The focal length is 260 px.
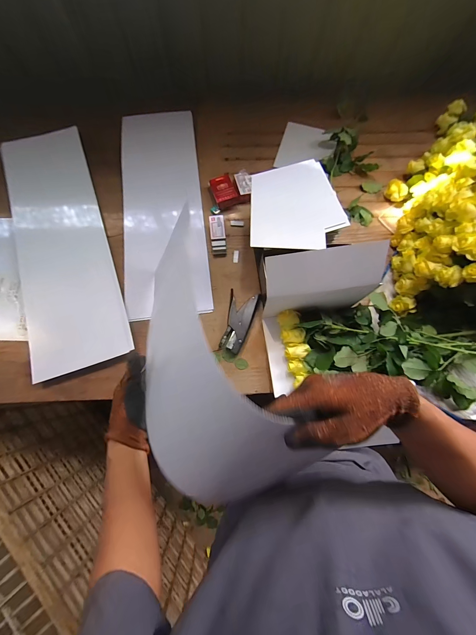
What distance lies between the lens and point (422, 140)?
34.68 inches

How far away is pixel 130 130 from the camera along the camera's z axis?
2.507 ft

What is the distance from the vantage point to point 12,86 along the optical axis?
84.8cm

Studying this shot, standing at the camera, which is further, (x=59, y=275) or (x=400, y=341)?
(x=59, y=275)

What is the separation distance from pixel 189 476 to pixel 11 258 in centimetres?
69.3

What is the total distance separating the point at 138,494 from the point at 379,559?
30.4cm

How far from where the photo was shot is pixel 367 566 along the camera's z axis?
22.6 cm

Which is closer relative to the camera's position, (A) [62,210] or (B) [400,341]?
(B) [400,341]

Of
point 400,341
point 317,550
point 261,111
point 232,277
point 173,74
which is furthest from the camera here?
point 261,111

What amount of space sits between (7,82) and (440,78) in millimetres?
1401

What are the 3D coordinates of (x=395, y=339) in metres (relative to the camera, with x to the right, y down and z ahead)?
(0.320, 0.045, 0.527)

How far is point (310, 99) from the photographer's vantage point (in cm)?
90.6

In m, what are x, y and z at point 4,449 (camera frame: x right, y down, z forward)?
(-0.630, 0.357, 0.700)

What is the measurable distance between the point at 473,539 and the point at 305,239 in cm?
48.7

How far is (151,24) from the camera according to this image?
2.329ft

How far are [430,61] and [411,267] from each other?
755mm

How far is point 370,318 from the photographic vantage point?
0.627 m

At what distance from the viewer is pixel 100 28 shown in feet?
2.439

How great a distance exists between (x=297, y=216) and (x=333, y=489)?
0.503 m

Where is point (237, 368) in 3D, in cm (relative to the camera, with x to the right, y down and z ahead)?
(-0.1, 11.6, 59.1)

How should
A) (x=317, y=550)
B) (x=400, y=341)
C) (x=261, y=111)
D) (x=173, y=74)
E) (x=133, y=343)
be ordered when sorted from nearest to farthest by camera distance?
(x=317, y=550), (x=400, y=341), (x=133, y=343), (x=173, y=74), (x=261, y=111)

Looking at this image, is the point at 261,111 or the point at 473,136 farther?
the point at 261,111

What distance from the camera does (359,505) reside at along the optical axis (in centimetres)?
30.9
